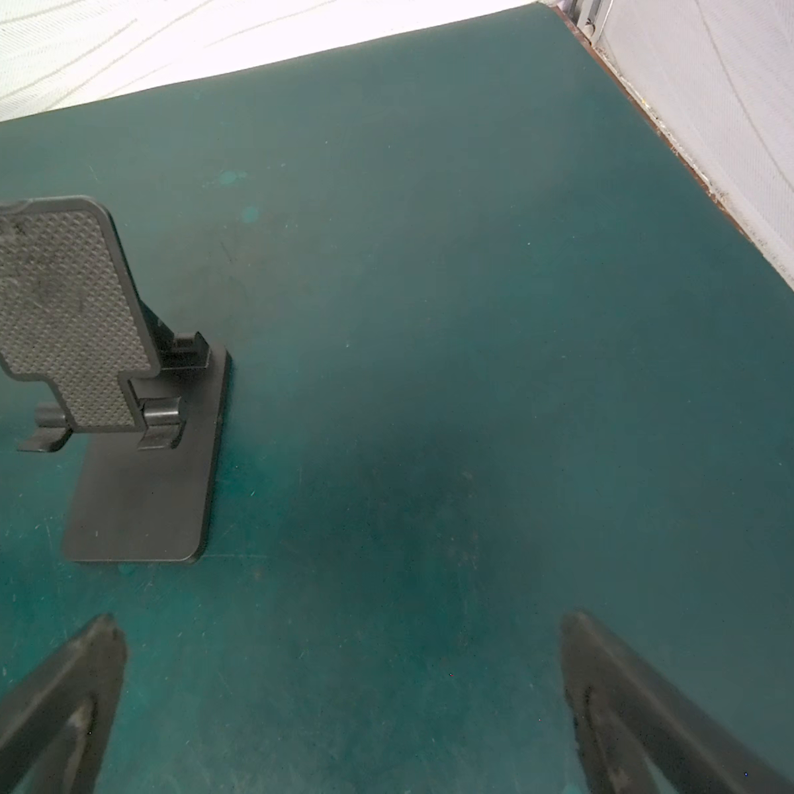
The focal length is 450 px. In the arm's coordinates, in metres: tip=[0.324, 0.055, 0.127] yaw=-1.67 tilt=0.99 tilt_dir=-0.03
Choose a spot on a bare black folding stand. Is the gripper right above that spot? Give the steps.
Bare black folding stand: pixel (30, 257)
Spot straight below the gripper: (359, 649)
Error right in the picture ≈ -0.110 m
Error up in the picture ≈ 0.115 m
Picture right, in the arm's axes = (cos(yaw), sin(yaw)) = (cos(-1.67), sin(-1.67)) = (-0.099, -0.995)
Picture up, in the arm's axes = (-sin(yaw), cos(yaw)) = (0.995, -0.099)
Move = error right · picture right + error up · picture up = -0.110 · (-0.099, -0.995) + 0.115 · (0.995, -0.099) = (0.125, 0.098) m
New position = tip + move = (0.324, 0.055) + (0.125, 0.098) = (0.449, 0.153) m
Distance to move = √(0.125² + 0.098²) = 0.159 m
Lined up (within 0.02 m)? 0.159 ≥ 0.02, so no
